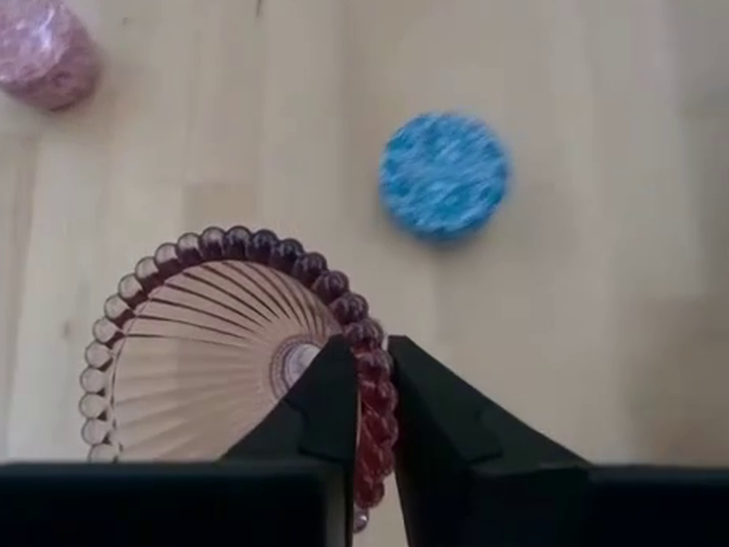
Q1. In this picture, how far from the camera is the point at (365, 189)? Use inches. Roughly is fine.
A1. 11 in.

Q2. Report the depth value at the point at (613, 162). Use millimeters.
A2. 288 mm.

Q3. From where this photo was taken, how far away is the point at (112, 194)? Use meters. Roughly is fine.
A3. 0.29 m.

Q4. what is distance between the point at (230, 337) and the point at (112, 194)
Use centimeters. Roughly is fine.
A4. 22 cm.

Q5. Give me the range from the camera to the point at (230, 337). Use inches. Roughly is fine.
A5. 5 in.

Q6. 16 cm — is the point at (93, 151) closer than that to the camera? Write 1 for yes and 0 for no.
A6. 0

